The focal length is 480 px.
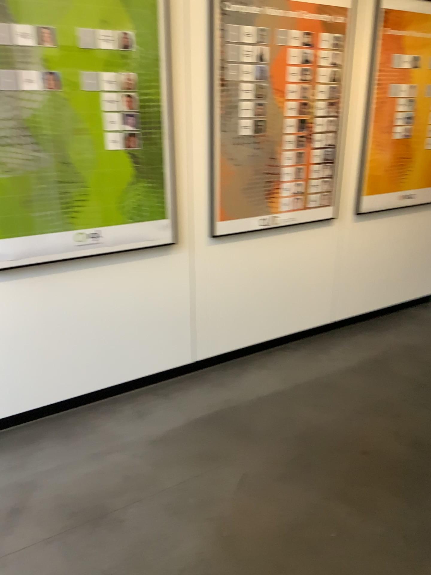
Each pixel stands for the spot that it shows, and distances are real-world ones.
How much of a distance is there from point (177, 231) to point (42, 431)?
1.23 metres

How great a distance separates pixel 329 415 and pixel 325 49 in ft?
6.55

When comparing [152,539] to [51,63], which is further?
[51,63]

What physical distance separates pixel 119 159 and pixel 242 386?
1.45 metres

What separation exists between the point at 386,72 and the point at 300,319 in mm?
1631

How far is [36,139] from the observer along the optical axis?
2.06 m

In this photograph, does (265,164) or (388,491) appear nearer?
(388,491)

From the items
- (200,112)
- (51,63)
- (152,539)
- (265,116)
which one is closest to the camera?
(152,539)

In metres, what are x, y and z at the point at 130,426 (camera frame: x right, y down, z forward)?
(-0.43, 0.74, 2.44)

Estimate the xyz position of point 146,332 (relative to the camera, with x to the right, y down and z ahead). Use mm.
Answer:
(-383, 286, 2668)

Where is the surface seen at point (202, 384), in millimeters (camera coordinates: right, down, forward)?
(-74, 605, 2816)

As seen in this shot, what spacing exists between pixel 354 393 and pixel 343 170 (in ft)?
4.47

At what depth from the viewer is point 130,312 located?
258 cm

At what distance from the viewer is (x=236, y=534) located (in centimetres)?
182

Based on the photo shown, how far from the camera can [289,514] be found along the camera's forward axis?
191 centimetres

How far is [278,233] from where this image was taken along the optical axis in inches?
115

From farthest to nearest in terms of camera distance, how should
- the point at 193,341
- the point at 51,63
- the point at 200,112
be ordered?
1. the point at 193,341
2. the point at 200,112
3. the point at 51,63

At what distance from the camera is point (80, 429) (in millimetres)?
2422

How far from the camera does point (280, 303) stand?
10.2 ft

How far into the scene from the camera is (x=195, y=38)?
230 centimetres

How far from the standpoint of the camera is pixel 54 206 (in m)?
2.18

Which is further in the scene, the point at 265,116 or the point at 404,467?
the point at 265,116

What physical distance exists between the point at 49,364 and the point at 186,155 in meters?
1.28
